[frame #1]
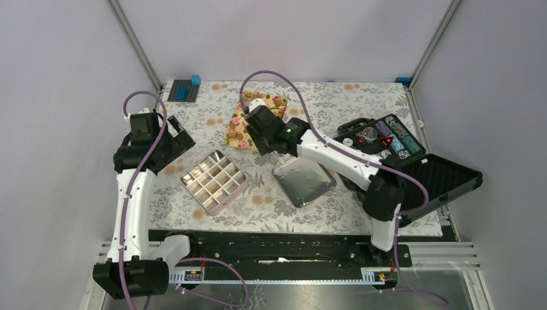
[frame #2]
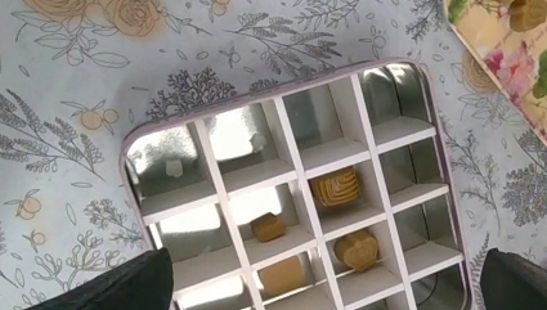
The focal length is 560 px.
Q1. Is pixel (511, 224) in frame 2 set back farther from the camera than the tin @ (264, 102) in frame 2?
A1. yep

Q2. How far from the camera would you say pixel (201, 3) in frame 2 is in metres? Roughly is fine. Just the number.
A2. 0.34

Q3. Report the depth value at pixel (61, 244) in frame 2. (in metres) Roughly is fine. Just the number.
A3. 0.34

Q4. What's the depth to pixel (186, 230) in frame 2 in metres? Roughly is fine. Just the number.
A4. 0.35

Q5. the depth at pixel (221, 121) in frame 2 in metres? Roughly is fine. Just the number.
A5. 0.34

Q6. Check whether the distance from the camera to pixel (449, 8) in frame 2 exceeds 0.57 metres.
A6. nope

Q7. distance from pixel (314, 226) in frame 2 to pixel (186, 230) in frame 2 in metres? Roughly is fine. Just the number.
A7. 0.09

